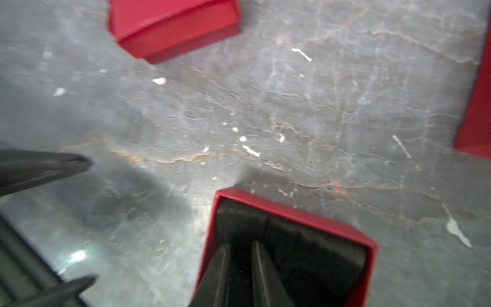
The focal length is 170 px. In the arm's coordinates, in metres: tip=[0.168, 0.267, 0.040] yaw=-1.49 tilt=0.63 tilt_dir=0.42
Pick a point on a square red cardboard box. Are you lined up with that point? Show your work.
Square red cardboard box: at (157, 29)
Going straight down, the gripper lands at: (241, 250)
Error right in the image: about -0.056 m
Error up in the image: about 0.128 m
Image right, in the arm's axes = (cos(yaw), sin(yaw)) = (cos(-1.49), sin(-1.49)) = (0.081, -0.997)
Image up, in the arm's axes = (-sin(yaw), cos(yaw)) = (0.997, 0.081)
Move = error right * image right + error up * image up = -0.056 * (0.081, -0.997) + 0.128 * (0.997, 0.081) = (0.123, 0.066) m
Target = tip + move = (0.168, 0.267) + (0.123, 0.066) = (0.291, 0.333) m
Length of the move = sqrt(0.123^2 + 0.066^2) = 0.140 m
Lined up (within 0.02 m)? 0.140 >= 0.02, so no
